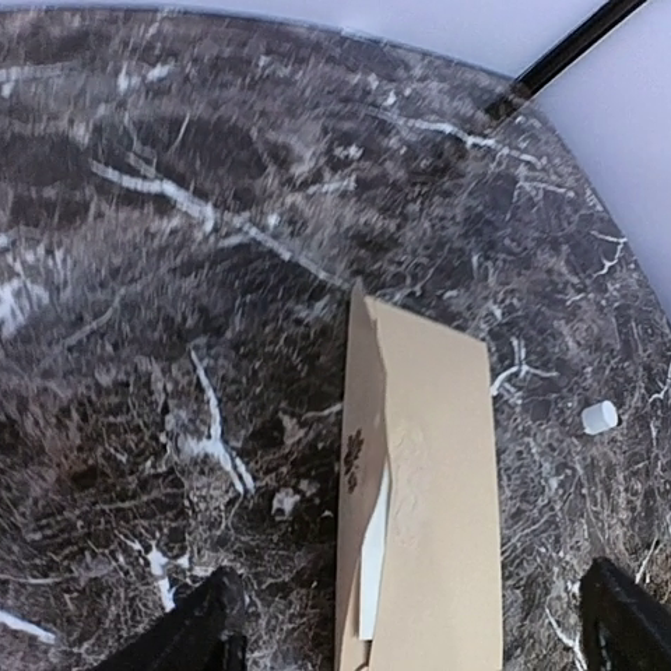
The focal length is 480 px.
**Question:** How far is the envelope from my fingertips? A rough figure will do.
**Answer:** Measured from the fingertips, the envelope is 0.16 m away.

